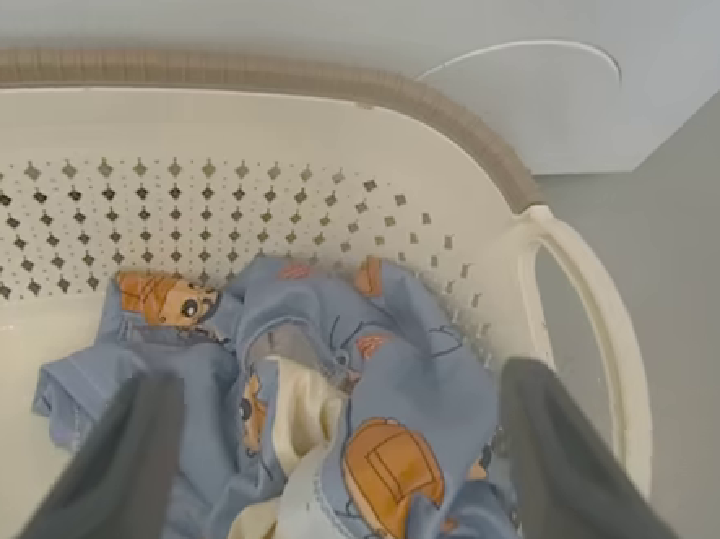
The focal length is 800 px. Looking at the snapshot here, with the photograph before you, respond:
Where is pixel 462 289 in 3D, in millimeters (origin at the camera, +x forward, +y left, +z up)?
(309, -39, -8)

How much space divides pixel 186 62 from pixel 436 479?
15.9 centimetres

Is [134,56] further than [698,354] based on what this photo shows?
No

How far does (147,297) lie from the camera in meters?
0.348

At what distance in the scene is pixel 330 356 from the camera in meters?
0.308

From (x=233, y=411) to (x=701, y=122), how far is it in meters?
0.335

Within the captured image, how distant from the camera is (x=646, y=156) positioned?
42.5 centimetres

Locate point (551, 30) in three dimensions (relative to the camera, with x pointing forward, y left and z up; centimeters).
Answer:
(29.7, -7.2, 8.9)

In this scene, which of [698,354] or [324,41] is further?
[698,354]

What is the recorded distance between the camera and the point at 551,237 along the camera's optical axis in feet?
0.848

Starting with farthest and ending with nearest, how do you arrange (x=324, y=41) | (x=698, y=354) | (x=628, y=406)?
(x=698, y=354), (x=324, y=41), (x=628, y=406)

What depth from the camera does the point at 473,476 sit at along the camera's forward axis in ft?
0.859

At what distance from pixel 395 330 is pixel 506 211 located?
0.072 metres

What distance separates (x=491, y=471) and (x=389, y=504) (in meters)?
0.044

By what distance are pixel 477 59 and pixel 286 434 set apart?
0.513ft

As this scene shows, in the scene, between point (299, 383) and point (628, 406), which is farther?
point (299, 383)

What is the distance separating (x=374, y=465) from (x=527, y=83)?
17.5 cm

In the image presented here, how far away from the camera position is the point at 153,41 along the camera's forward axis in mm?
262

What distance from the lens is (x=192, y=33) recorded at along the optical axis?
0.262 meters

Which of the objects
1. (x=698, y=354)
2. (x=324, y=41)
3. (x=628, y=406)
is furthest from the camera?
(x=698, y=354)

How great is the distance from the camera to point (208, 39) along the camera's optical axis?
0.266m

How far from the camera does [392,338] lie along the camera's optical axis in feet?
1.008

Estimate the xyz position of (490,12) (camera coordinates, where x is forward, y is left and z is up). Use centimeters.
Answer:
(28.0, -4.6, 9.1)
